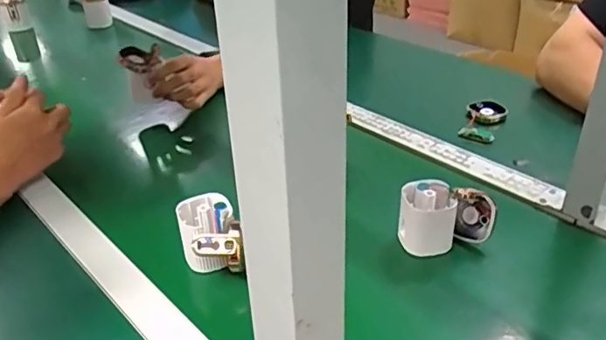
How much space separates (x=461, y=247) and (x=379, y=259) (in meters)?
0.10

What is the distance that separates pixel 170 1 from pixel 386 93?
79.6 centimetres

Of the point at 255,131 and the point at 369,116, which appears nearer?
the point at 255,131

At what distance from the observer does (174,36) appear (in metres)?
1.46

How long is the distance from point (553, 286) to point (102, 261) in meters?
0.48

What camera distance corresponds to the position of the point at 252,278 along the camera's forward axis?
312mm

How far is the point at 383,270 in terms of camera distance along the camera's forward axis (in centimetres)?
57.4

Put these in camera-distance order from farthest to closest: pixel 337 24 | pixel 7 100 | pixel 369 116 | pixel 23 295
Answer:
1. pixel 369 116
2. pixel 7 100
3. pixel 23 295
4. pixel 337 24

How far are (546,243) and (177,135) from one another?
557 mm

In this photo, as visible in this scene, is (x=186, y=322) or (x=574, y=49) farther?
(x=574, y=49)

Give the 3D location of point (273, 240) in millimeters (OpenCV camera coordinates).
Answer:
(-16, 39, 307)

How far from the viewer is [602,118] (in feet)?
1.85

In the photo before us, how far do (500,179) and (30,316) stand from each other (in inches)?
22.41

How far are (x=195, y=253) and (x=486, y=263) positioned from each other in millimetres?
310

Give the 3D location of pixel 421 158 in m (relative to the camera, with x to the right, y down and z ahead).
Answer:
(0.170, -0.016, 0.793)

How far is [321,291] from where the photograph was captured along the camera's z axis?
27.8cm

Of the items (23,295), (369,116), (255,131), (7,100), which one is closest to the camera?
(255,131)

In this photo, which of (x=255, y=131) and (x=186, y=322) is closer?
(x=255, y=131)

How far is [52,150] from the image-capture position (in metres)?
0.75

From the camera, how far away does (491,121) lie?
85.1 centimetres

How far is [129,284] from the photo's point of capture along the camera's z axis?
584mm

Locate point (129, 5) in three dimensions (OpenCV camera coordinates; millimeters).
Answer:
(-470, -446, 1503)

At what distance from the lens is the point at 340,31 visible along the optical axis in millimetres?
219
